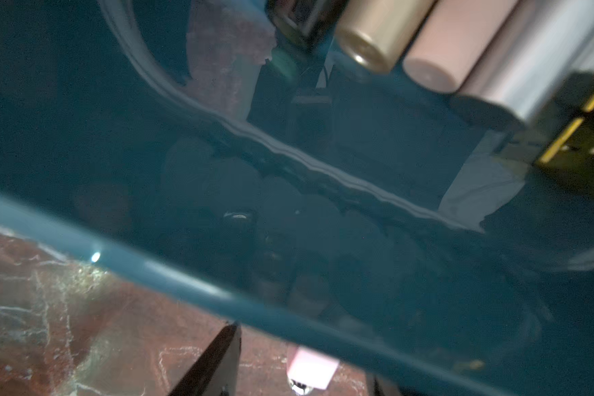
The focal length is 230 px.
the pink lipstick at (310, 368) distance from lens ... 10.2cm
